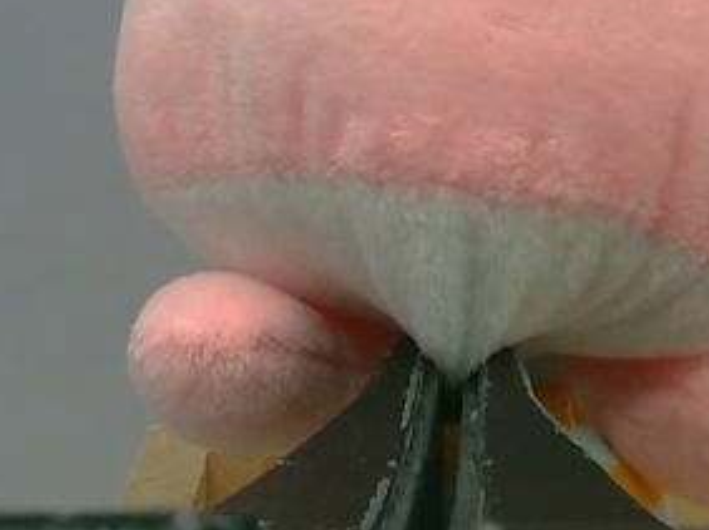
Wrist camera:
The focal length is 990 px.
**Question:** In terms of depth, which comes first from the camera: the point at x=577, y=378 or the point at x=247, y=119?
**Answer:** the point at x=247, y=119

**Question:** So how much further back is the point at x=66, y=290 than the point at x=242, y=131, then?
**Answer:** 22.2cm

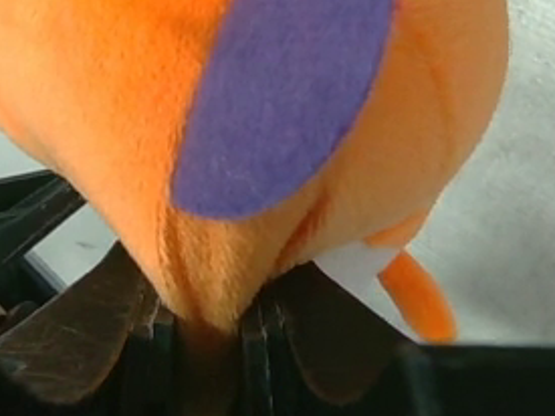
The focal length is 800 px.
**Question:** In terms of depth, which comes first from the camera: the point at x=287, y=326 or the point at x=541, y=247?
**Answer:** the point at x=287, y=326

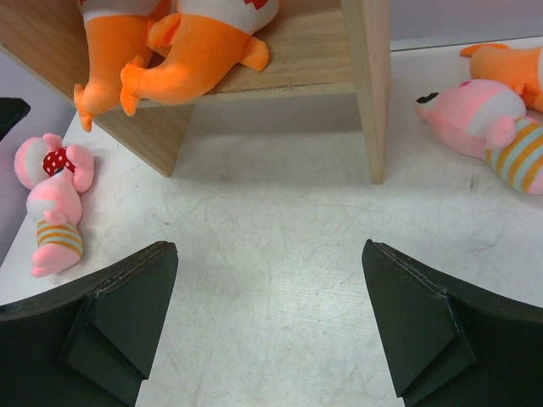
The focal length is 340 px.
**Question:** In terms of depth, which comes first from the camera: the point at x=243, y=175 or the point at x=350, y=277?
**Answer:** the point at x=350, y=277

